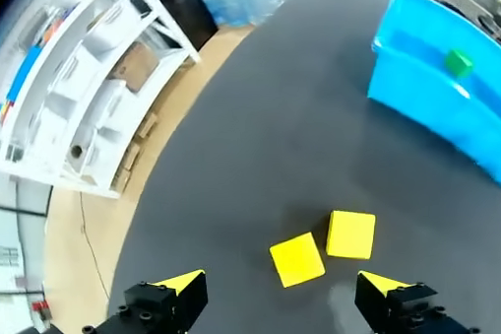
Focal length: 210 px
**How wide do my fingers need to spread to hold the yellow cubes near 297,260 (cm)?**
3.2 centimetres

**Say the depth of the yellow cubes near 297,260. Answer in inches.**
5.4 inches

